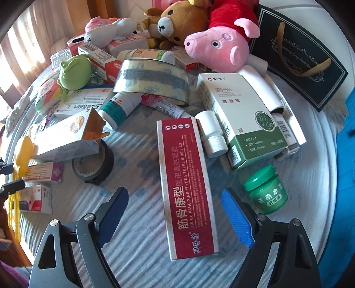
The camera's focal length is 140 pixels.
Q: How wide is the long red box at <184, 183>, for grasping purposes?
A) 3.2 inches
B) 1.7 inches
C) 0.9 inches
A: B) 1.7 inches
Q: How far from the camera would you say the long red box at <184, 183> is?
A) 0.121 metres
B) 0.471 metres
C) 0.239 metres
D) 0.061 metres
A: A) 0.121 metres
